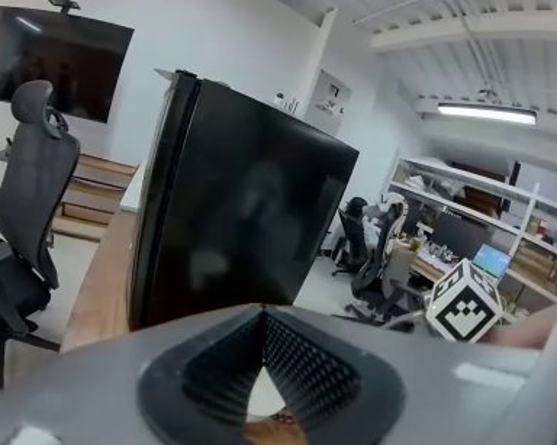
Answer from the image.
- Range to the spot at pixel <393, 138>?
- around 3.0 metres
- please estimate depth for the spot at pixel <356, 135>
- around 2.4 metres
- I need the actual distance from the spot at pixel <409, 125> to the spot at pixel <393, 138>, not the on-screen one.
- around 0.5 metres
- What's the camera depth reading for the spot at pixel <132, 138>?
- around 1.5 metres
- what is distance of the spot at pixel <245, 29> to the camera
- around 1.6 metres
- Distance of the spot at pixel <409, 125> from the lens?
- around 3.1 metres
